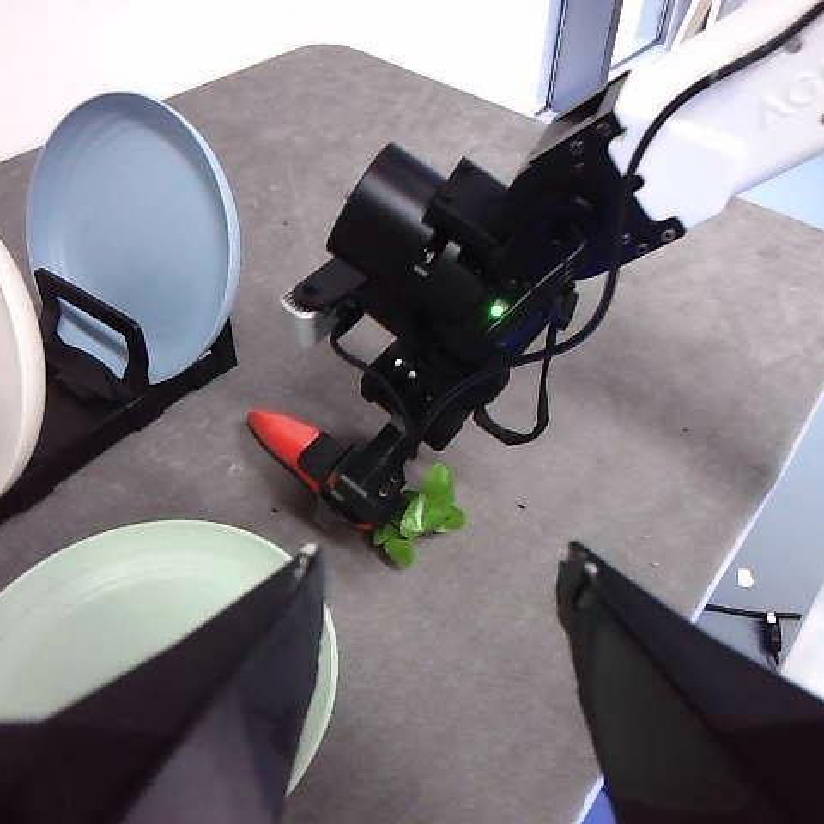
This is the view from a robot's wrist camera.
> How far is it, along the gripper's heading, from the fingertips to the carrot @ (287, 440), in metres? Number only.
0.37
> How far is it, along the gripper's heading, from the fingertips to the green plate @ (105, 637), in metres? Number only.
0.25
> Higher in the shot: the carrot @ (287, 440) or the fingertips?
the carrot @ (287, 440)
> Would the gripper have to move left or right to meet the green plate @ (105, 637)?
left
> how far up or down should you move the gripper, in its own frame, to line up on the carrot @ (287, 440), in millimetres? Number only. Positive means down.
127
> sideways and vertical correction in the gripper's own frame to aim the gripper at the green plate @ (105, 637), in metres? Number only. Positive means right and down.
-0.19, 0.20
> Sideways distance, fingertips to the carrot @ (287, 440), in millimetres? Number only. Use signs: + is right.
-105
